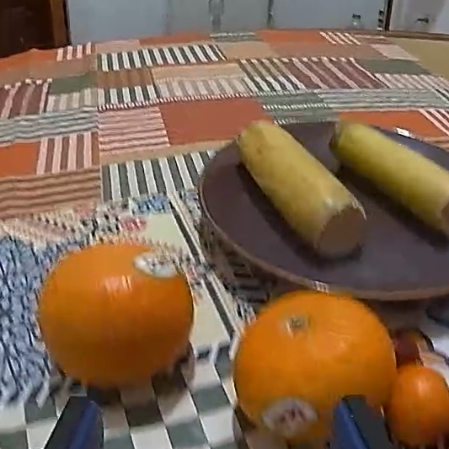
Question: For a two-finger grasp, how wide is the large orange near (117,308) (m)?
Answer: 0.064

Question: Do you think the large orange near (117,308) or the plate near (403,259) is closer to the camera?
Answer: large orange

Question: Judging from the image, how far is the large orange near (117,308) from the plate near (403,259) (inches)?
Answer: 6.6

